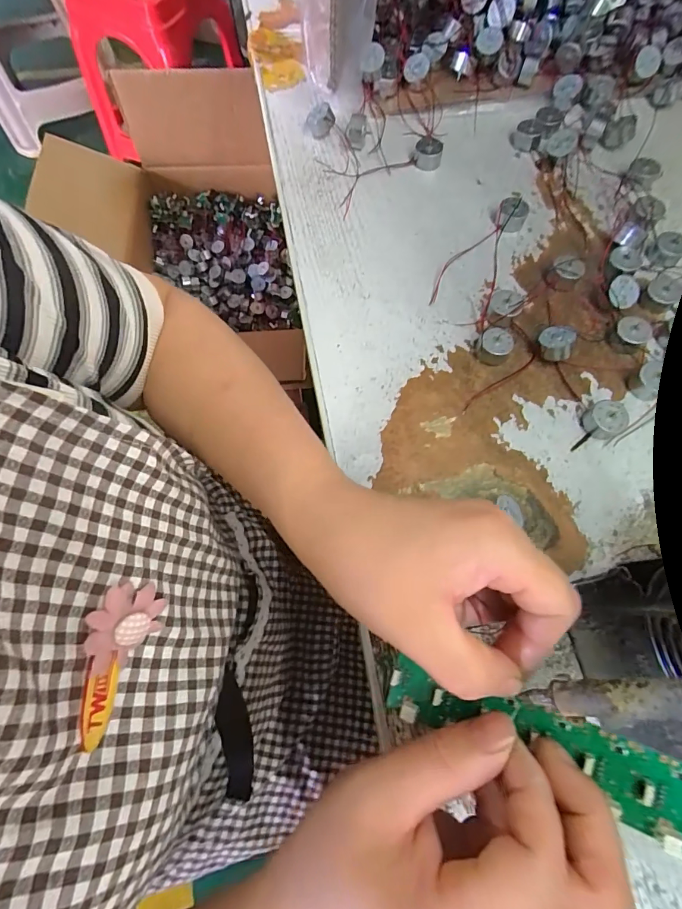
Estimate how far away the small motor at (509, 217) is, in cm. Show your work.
Edges: (511, 196), (511, 233)
True span ~ 3.0 cm
Span in pixels = 233 - 196 = 37 px
Focal length ~ 410 px
Distance = focal length * true span / span in pixels = 410 * 3.0 / 37 = 33.2 cm
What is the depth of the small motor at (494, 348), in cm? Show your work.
Edges: (474, 345), (514, 345)
True span ~ 2.9 cm
Span in pixels = 514 - 474 = 40 px
Distance = focal length * true span / span in pixels = 410 * 2.9 / 40 = 29.7 cm
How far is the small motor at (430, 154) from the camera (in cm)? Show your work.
Edges: (428, 136), (428, 171)
True span ~ 3.1 cm
Span in pixels = 171 - 136 = 35 px
Distance = focal length * true span / span in pixels = 410 * 3.1 / 35 = 36.3 cm
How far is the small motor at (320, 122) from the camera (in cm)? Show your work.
Edges: (320, 102), (320, 140)
True span ~ 3.4 cm
Span in pixels = 140 - 102 = 38 px
Distance = focal length * true span / span in pixels = 410 * 3.4 / 38 = 36.7 cm
